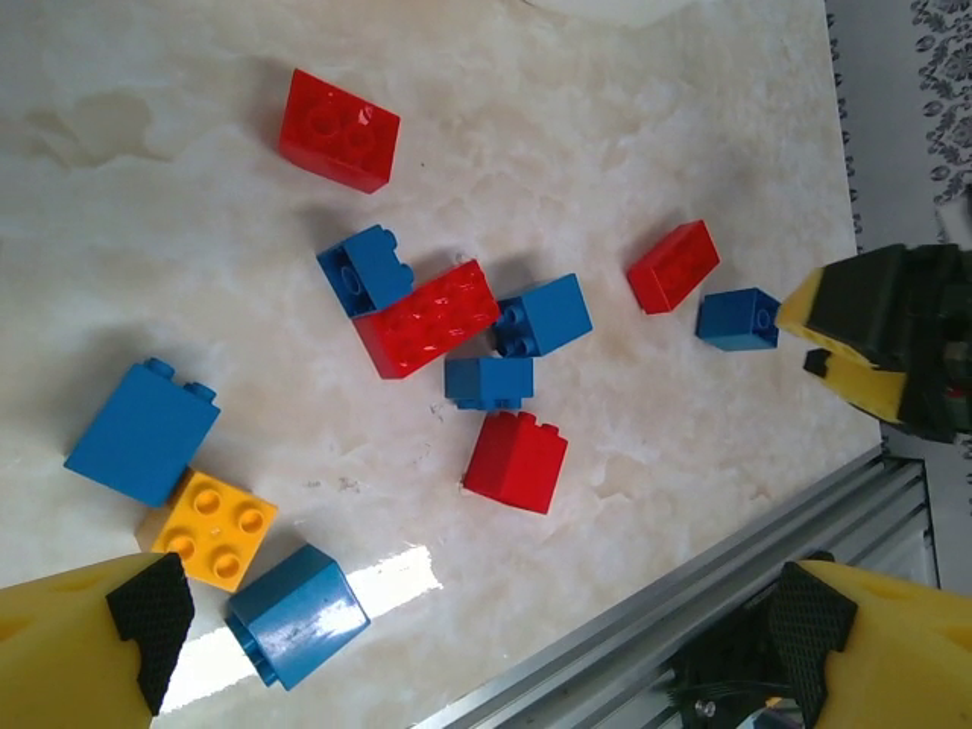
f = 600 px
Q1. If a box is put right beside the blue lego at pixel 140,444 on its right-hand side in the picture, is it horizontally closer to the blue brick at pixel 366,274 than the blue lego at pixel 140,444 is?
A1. Yes

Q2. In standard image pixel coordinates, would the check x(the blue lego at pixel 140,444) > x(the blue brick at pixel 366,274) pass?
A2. No

